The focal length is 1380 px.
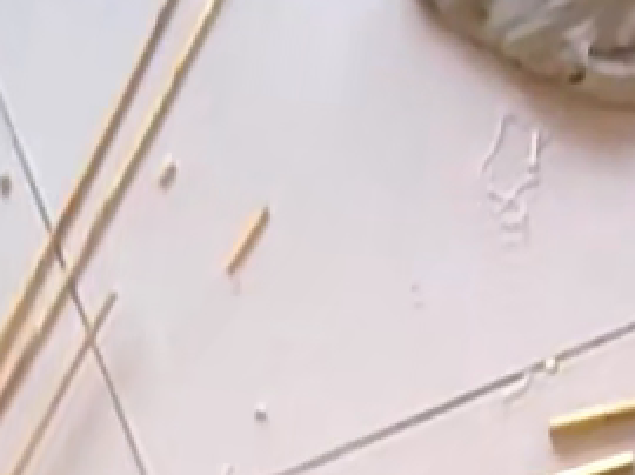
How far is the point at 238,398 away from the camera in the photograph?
2.353ft

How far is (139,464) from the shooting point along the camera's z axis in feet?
2.33

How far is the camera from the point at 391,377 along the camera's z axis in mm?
717

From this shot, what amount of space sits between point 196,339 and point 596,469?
218 mm

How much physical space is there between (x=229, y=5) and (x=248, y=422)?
240 millimetres

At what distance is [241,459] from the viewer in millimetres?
707

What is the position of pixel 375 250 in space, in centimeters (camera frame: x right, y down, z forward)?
(3.1, 0.7, 74.0)

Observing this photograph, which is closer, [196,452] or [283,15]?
[196,452]

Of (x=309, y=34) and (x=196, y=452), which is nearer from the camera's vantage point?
(x=196, y=452)

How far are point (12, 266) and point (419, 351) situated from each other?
223 millimetres

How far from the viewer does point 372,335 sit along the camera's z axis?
2.382 ft

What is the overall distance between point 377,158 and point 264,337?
117 mm

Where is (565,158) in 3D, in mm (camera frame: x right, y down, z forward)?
(135, -43, 747)

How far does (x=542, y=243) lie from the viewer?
73.5 centimetres

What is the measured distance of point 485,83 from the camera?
75.9 cm

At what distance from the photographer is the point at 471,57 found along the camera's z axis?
762 millimetres

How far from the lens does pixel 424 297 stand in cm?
73.0

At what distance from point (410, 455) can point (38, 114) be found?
0.917 ft

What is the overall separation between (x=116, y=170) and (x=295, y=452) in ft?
0.61

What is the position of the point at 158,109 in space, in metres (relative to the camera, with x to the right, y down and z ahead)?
(-0.088, -0.071, 0.778)
